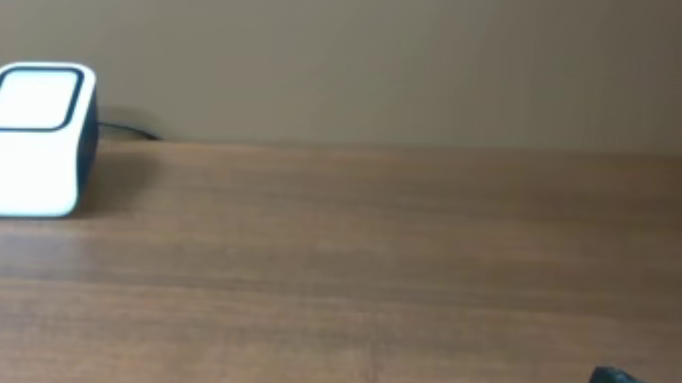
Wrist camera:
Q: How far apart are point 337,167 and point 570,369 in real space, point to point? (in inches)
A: The distance of point 337,167 from point 570,369 is about 11.0 inches.
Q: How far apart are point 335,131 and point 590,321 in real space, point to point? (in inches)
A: The distance of point 335,131 from point 590,321 is about 11.9 inches.
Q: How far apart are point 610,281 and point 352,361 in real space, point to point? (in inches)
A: The distance of point 610,281 from point 352,361 is about 8.2 inches.
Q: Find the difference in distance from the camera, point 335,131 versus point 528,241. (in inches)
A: The distance from the camera to point 335,131 minus the distance to point 528,241 comes out to 5.2 inches.
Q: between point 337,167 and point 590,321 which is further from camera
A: Seen from the camera, of point 337,167 and point 590,321 the further one is point 337,167.
